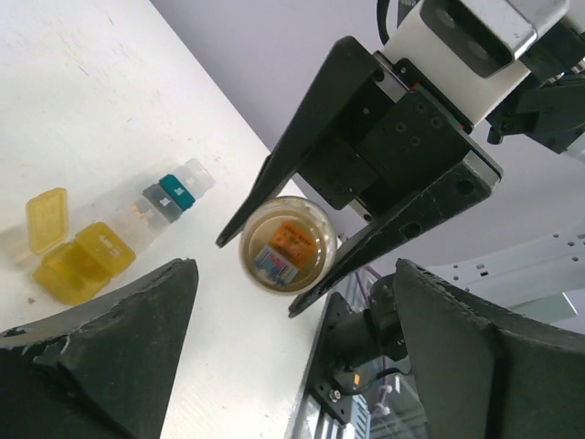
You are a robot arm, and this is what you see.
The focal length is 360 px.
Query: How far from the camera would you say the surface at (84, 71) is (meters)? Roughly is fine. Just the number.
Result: 0.39
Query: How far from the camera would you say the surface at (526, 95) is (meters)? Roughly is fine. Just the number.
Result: 0.22
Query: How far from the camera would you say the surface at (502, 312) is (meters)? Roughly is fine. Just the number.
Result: 0.09
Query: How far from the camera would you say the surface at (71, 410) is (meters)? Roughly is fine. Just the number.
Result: 0.07
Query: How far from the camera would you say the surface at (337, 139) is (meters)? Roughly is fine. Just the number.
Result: 0.21
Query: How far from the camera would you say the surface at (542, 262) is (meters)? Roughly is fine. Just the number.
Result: 0.37
